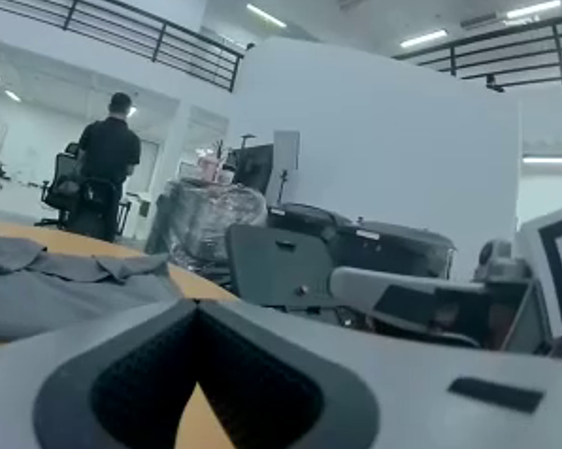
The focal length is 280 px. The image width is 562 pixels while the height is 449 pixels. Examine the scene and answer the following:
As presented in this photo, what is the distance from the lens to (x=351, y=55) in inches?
110.38

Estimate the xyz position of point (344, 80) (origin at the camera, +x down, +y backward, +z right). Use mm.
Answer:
(-1483, -2864, 740)

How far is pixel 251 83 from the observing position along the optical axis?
420.7 cm

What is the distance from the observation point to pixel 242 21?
551.0cm

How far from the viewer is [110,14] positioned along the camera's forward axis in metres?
3.006

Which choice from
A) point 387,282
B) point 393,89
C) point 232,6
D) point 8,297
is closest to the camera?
point 387,282

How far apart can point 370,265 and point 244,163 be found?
2249 mm

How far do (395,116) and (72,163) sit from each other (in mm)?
3748

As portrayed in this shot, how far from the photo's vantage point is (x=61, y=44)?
2.667 m

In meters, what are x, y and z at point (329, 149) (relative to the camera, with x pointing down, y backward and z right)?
(-0.743, -2.940, 0.511)

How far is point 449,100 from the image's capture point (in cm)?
210.4

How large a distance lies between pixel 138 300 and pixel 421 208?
7.169 ft

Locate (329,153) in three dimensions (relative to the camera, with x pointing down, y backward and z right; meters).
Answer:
(-0.703, -2.937, 0.507)

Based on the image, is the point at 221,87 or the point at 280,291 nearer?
the point at 280,291

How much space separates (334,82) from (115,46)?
10.605ft

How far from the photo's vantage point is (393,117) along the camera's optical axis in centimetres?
246.5

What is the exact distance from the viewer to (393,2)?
5.323 m

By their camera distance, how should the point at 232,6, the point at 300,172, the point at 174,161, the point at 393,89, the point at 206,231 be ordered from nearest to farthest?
the point at 206,231 < the point at 393,89 < the point at 300,172 < the point at 174,161 < the point at 232,6

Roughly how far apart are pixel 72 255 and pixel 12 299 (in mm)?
321

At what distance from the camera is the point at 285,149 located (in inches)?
109.29

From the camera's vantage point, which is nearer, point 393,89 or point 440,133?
point 440,133

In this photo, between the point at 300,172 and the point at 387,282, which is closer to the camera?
the point at 387,282

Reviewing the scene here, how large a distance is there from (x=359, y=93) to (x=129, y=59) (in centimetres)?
330.4
